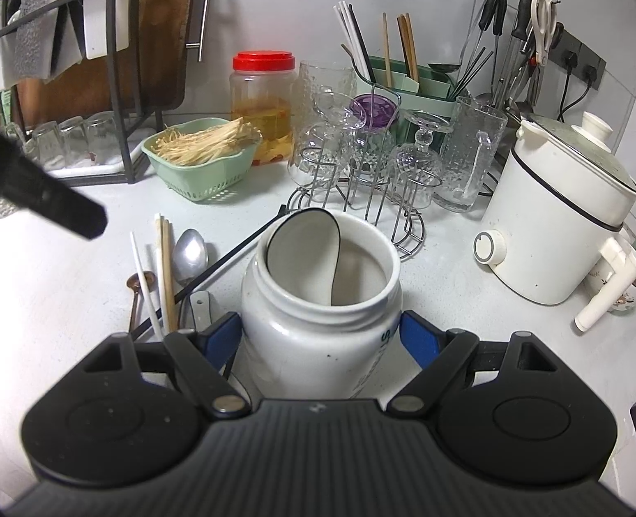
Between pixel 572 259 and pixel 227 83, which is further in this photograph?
pixel 227 83

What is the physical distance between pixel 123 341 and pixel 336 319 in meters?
0.072

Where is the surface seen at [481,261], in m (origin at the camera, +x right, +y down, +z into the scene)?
(0.187, 0.006, 0.313)

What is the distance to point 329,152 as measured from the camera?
324 millimetres

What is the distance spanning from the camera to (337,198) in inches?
15.22

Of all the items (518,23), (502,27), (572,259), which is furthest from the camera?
(502,27)

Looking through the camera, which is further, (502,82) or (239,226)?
(502,82)

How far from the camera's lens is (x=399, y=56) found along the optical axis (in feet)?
1.350

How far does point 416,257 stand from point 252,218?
7.60 inches

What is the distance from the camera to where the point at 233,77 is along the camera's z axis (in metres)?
0.363

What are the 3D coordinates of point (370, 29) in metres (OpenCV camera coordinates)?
(0.085, -0.368, 0.384)

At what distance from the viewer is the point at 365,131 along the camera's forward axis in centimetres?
30.6

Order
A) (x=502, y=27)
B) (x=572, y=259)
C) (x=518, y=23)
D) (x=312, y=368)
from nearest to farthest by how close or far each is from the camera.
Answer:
1. (x=312, y=368)
2. (x=572, y=259)
3. (x=518, y=23)
4. (x=502, y=27)

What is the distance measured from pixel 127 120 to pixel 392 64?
0.420 metres

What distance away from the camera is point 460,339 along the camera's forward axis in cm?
8.7

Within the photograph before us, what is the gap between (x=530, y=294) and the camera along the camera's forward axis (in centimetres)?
28.8

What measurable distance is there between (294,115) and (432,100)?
0.674ft

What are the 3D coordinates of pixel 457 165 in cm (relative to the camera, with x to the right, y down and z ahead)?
(17.5, -11.5, 34.1)

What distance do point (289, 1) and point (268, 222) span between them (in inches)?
14.10

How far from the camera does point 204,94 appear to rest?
44.8 centimetres

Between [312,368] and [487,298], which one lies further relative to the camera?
[487,298]

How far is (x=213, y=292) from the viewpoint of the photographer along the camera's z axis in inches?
10.38

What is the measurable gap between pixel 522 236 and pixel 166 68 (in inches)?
20.38
